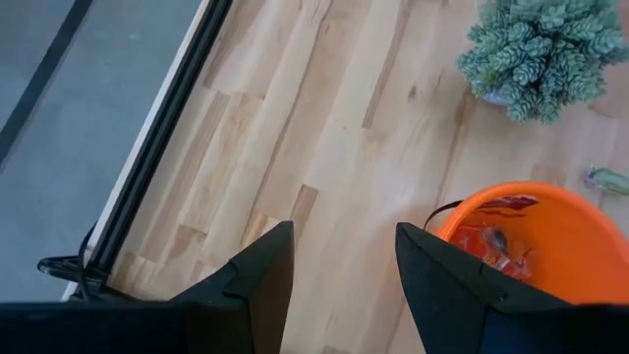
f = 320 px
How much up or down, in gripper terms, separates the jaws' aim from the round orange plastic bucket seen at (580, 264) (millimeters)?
116 millimetres down
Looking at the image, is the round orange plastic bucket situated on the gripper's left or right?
right
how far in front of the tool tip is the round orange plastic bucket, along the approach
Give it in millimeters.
around 151 millimetres
